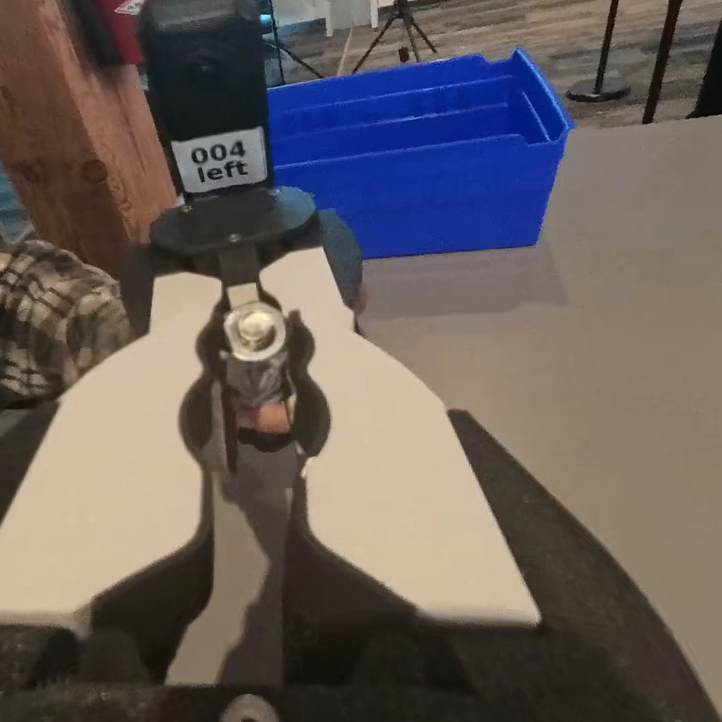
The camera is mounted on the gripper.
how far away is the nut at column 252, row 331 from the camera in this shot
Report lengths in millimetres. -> 142 millimetres
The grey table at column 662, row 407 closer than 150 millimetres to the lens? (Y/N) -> N
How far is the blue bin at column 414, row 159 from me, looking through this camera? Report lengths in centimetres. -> 43.1 centimetres
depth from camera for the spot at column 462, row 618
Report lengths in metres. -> 0.067 metres
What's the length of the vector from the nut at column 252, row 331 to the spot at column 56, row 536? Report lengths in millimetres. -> 84 millimetres
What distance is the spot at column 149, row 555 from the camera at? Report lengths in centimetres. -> 6.5 centimetres
